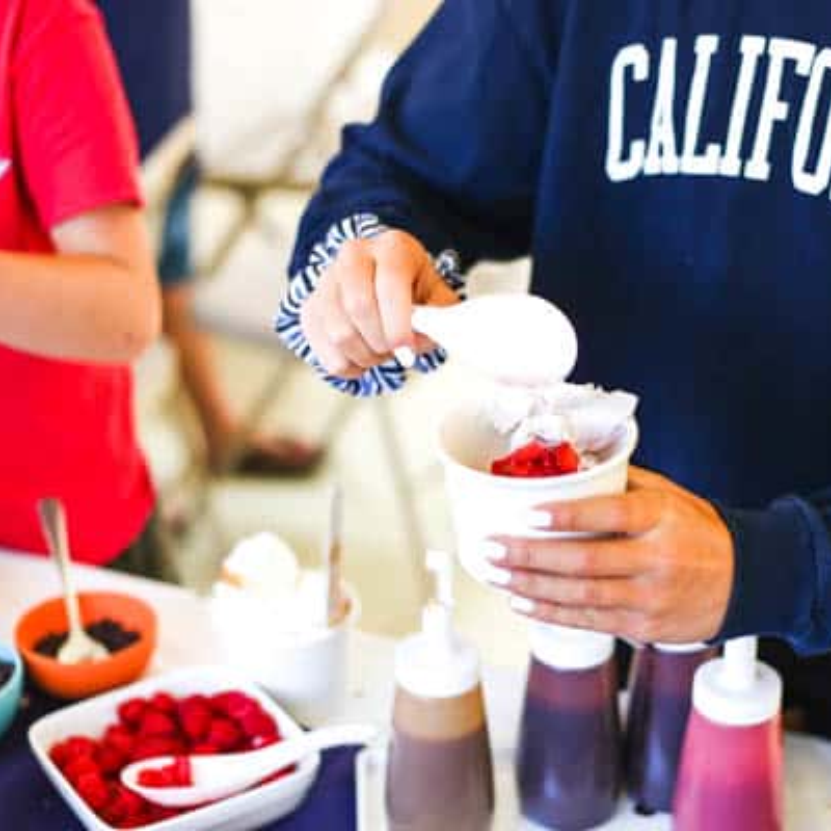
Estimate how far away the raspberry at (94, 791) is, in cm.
98.3
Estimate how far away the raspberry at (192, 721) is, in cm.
105.0
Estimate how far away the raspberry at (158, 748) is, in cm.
102.4
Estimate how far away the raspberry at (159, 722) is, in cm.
104.2
